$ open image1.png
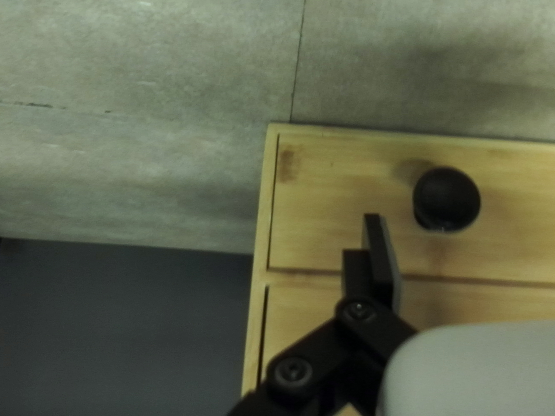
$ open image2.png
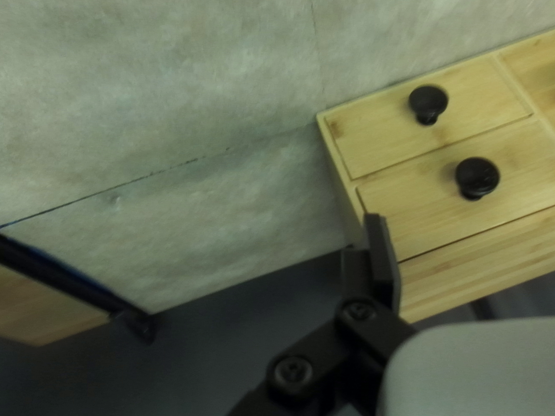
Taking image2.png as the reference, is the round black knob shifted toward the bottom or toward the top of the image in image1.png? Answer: toward the bottom
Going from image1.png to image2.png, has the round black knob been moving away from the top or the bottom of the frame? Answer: the bottom
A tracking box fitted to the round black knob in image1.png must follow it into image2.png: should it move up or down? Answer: up
